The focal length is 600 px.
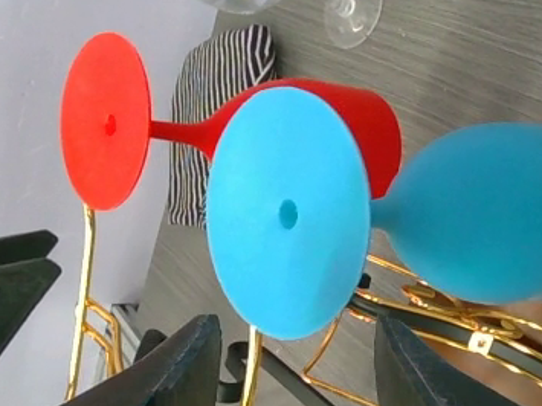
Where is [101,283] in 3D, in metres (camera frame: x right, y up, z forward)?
(-0.242, -0.116, 0.865)

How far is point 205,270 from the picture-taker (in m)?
0.71

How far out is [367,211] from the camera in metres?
0.15

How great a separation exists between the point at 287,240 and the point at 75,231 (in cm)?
67.5

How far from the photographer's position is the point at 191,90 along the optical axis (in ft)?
2.29

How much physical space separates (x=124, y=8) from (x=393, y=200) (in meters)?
0.58

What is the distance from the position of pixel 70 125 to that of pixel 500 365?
0.30 metres

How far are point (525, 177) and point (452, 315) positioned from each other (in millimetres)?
195

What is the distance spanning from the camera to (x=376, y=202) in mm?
219

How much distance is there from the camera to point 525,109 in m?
0.41

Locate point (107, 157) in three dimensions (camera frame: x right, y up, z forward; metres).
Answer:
(-0.070, 0.019, 0.266)

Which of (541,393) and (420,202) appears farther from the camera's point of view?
(541,393)

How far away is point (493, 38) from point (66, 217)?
570 mm

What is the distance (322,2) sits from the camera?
0.57m

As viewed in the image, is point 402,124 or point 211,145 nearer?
point 211,145

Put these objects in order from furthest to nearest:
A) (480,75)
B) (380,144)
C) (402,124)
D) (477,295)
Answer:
(402,124) > (480,75) > (380,144) > (477,295)

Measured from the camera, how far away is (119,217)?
832 mm

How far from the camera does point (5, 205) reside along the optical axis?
736 mm

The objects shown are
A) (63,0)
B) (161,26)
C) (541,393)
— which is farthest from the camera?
(161,26)

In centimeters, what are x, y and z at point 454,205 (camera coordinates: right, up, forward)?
(6.6, -0.1, 21.2)

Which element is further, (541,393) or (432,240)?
(541,393)

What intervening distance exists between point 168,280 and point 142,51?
0.28 m

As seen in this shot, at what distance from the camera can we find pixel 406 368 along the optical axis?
101mm
